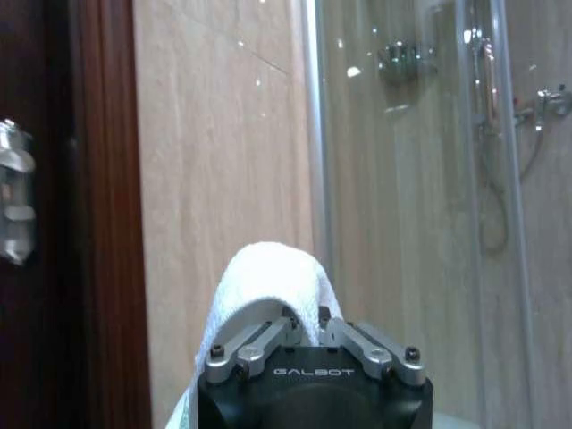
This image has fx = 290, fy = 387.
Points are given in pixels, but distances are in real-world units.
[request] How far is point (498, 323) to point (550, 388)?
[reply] ~87.6 cm
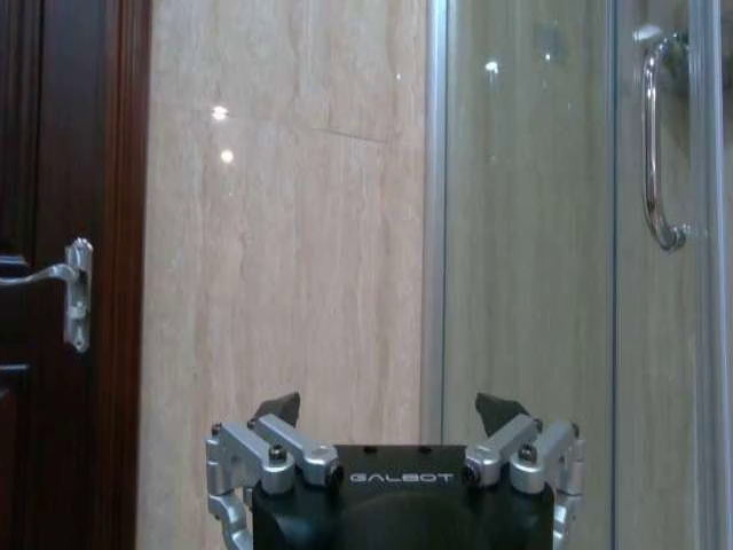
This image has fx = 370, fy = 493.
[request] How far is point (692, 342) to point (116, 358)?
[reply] ~70.4 cm
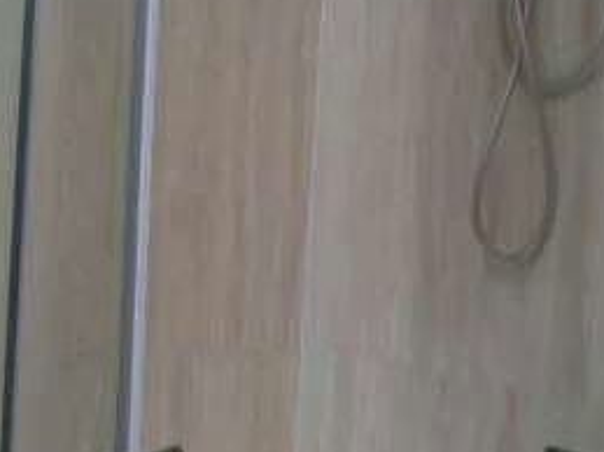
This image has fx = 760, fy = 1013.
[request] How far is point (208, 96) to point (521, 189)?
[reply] ~48.1 cm
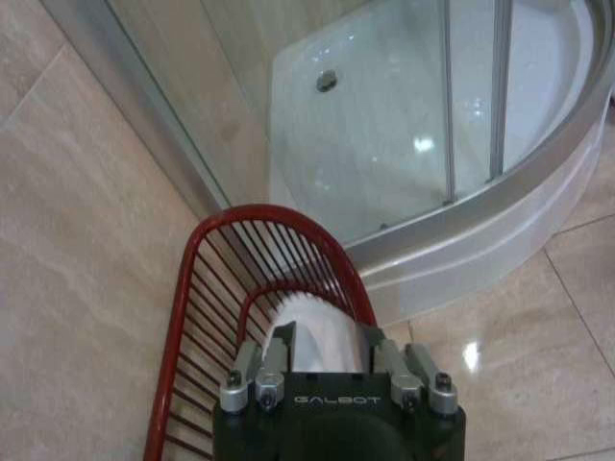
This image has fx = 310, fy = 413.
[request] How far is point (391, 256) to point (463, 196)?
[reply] ~13.9 cm
